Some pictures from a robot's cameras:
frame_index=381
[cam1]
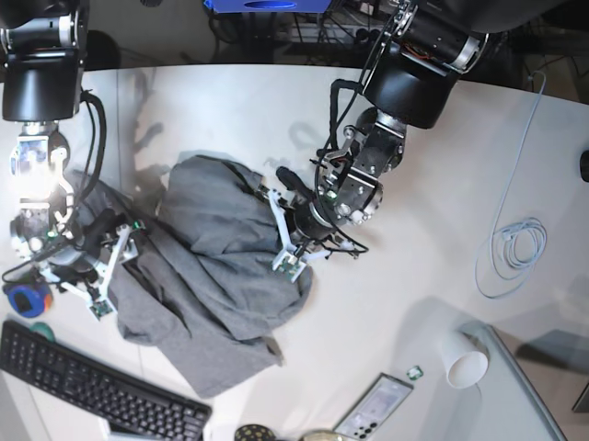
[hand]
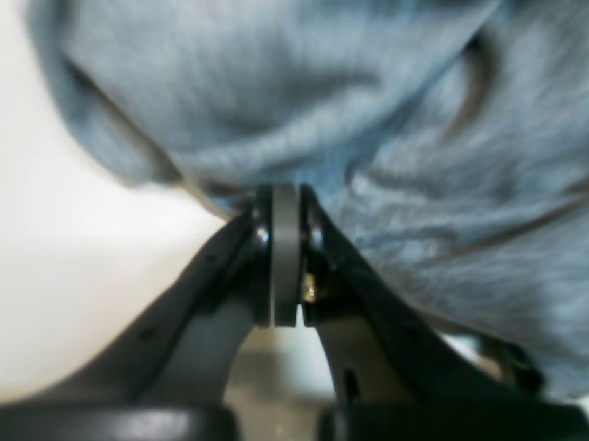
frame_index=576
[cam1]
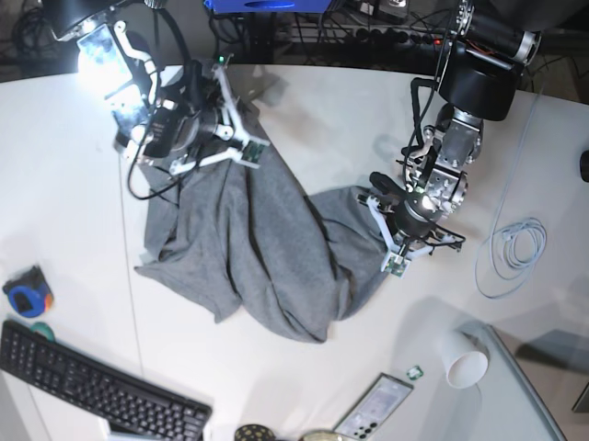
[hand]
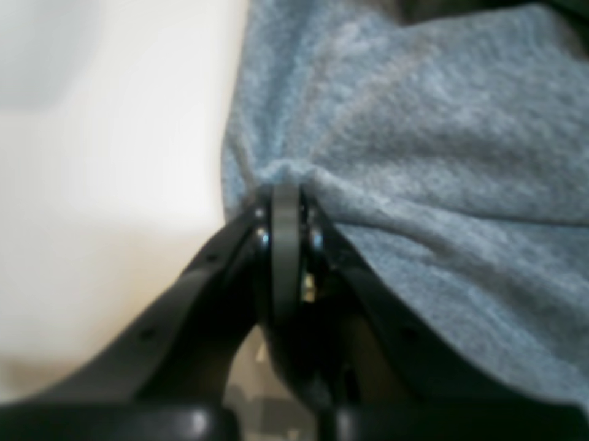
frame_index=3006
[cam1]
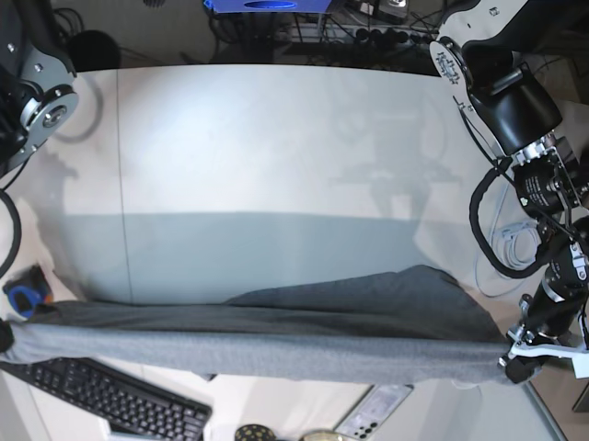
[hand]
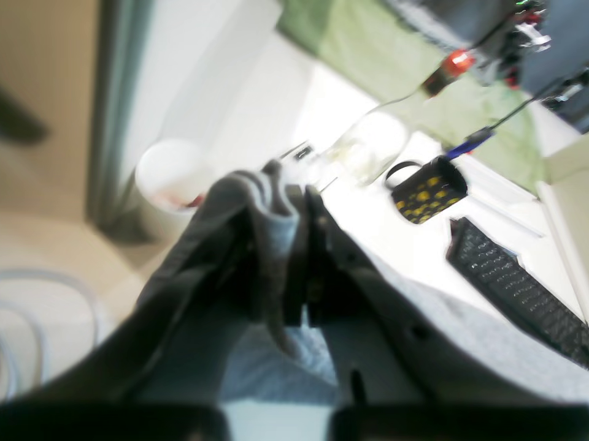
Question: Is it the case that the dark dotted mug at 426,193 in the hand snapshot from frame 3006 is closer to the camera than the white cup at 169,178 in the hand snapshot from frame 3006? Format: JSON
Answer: {"value": false}

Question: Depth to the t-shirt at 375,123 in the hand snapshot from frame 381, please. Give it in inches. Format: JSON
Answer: {"value_in": 5.2}

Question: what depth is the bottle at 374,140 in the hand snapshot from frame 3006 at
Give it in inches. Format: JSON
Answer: {"value_in": 21.5}

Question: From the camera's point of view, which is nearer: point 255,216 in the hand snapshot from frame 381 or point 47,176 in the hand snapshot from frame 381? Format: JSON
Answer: {"value": "point 255,216 in the hand snapshot from frame 381"}

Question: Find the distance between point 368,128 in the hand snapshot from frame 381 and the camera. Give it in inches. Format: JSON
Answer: {"value_in": 5.2}

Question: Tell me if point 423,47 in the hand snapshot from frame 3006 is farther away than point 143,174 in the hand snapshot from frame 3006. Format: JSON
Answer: {"value": true}

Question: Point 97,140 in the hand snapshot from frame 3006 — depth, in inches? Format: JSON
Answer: {"value_in": 9.6}

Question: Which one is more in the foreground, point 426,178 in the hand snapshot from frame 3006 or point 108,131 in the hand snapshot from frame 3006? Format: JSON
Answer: {"value": "point 108,131 in the hand snapshot from frame 3006"}

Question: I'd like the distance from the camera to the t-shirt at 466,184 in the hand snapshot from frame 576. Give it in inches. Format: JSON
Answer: {"value_in": 4.6}

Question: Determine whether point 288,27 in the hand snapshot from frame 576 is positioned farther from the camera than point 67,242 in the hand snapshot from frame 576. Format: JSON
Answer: {"value": false}

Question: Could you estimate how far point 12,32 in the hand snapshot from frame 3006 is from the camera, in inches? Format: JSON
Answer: {"value_in": 16.7}

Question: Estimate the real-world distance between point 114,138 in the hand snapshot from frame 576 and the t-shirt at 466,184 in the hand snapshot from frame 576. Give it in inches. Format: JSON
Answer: {"value_in": 5.8}

